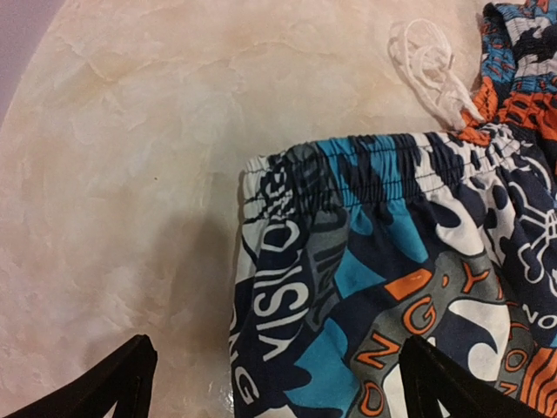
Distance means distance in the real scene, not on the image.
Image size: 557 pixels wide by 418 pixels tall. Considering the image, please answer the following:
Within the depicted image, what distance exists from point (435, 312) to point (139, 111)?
0.581 feet

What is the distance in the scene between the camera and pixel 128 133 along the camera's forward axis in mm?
139

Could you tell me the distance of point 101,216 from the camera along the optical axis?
0.13 metres

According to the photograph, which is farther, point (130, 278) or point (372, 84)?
point (372, 84)

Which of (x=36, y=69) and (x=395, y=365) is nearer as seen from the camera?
(x=395, y=365)

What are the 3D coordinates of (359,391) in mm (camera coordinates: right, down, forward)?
(33, 75, 99)

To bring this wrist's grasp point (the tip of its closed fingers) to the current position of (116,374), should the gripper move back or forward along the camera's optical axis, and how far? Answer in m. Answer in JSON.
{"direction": "back", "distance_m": 0.026}

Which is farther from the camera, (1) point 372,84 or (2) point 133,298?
(1) point 372,84

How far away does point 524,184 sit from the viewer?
11.6cm

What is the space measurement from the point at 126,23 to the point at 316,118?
0.439 feet

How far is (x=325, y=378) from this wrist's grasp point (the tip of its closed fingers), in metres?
0.02

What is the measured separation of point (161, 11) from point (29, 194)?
13.6cm

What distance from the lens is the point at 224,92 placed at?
0.480 ft

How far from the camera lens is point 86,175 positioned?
13.5 cm

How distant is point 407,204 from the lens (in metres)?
0.11

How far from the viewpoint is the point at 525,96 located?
0.14m

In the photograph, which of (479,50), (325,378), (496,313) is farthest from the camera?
(479,50)

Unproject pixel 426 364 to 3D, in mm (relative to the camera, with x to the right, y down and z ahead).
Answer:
(47, 50, 75)

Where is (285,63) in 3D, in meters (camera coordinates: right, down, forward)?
(0.005, -0.078, 0.151)

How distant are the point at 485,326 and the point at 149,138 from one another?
201mm

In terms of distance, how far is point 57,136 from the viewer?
0.443 ft

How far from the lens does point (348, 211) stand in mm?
104

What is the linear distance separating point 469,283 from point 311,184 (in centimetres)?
9.4

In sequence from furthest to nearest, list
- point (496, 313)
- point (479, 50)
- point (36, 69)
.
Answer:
point (479, 50)
point (36, 69)
point (496, 313)

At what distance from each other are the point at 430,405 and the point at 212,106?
0.16m

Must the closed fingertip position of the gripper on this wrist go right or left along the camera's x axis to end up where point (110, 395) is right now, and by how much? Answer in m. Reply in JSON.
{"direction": "left", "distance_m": 0.047}

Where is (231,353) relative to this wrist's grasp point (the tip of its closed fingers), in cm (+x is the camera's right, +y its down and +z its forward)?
(-1.8, 0.6, 1.4)
